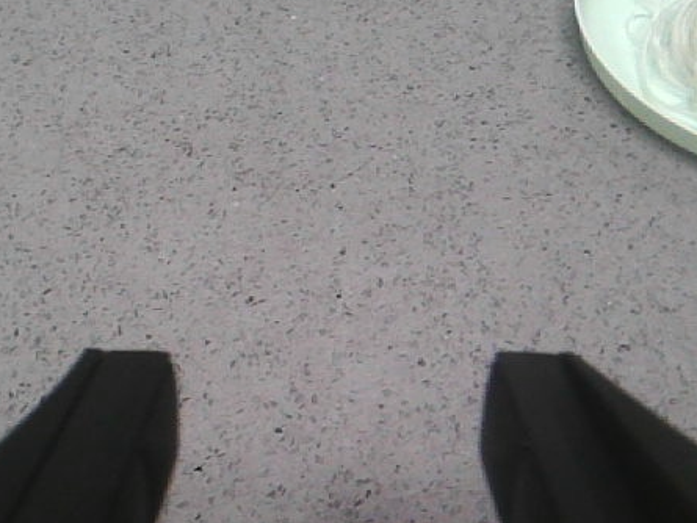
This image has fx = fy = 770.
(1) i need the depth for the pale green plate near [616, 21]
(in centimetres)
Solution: approx. 36.1 cm
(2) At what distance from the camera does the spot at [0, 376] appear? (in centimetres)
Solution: approx. 27.4 cm
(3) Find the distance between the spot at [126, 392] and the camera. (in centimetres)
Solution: approx. 9.9 cm
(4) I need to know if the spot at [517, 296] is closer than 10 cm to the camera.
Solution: no
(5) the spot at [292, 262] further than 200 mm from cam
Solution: yes
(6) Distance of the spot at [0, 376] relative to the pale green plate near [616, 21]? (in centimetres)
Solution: approx. 30.5 cm
